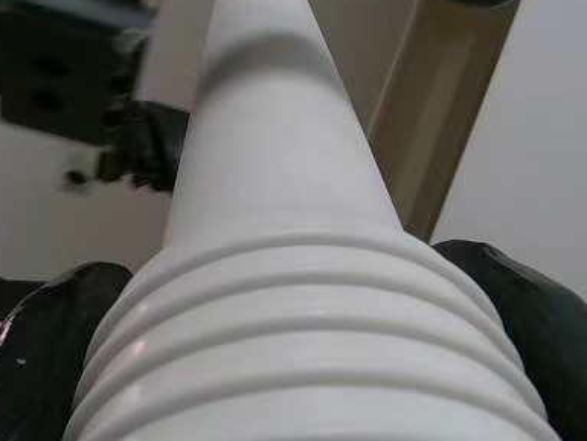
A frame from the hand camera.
**Question:** What distance is the surface at 48,124 from the camera at? No need to be exact.
**Answer:** roughly 111 mm

**Question:** how far the surface at 243,61 from the surface at 48,124
No need to be exact.
**Answer:** roughly 40 mm

**Question:** Say the depth of the surface at 299,101. No need to be exact.
**Answer:** roughly 105 mm

**Question:** What distance separates the surface at 61,374 from the camera? No need to be exact.
**Answer:** roughly 64 mm

**Question:** Tell me how far into the scene the surface at 76,414 sits, measured from the camera. No need to be exact.
**Answer:** roughly 59 mm

**Question:** For this image, is the camera closer to the surface at 67,25 or not, when compared with the surface at 243,61? (yes/no)
**Answer:** yes

